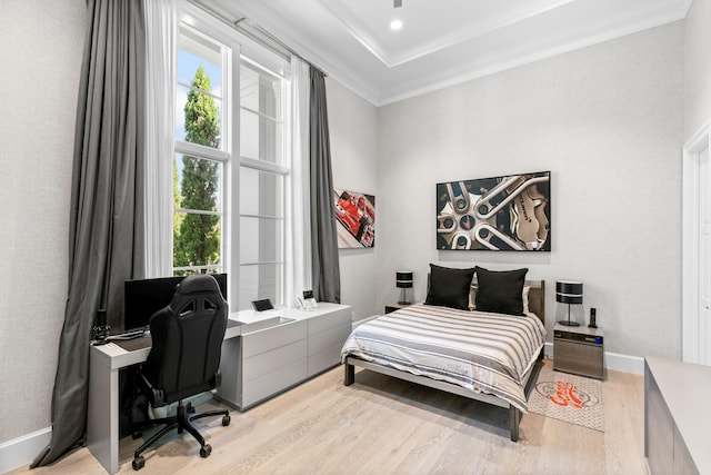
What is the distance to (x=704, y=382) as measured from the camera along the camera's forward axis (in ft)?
5.38

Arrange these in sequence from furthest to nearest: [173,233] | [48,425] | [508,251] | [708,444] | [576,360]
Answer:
[508,251]
[576,360]
[173,233]
[48,425]
[708,444]

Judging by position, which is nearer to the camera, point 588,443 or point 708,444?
point 708,444

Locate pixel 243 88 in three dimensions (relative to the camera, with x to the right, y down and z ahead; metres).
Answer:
(-1.13, -1.51, 3.51)

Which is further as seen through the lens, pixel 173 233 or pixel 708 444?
pixel 173 233

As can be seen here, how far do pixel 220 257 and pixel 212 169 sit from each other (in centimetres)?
82

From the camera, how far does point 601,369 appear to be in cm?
328

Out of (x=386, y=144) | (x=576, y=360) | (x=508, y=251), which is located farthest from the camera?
(x=386, y=144)

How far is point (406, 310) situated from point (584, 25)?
359 cm

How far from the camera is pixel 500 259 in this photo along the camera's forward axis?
4.27m

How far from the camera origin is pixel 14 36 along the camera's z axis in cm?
206

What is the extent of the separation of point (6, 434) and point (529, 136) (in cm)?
516

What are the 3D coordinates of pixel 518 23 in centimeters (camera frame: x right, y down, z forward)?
(172, -225, 365)

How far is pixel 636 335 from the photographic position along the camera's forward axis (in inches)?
137

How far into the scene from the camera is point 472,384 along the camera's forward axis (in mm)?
2531

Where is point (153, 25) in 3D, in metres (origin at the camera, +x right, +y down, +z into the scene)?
(-1.51, -1.59, 2.59)

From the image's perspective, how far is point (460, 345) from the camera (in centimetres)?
272

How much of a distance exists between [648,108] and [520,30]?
1512mm

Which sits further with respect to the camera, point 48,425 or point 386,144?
point 386,144

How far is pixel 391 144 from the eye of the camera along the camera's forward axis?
205 inches

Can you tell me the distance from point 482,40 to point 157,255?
401 centimetres

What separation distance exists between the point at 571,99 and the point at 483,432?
3.54 metres

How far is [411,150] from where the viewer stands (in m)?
5.00
